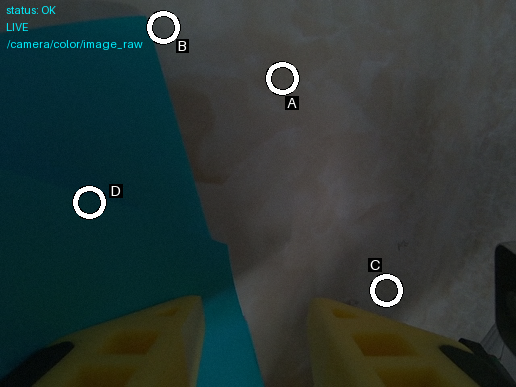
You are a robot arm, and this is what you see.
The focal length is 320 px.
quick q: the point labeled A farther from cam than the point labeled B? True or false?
true
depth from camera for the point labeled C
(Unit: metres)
~0.184 metres
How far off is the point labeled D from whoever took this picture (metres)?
~0.065 metres
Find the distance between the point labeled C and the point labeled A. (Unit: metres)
~0.143 metres
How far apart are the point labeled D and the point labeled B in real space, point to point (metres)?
~0.043 metres
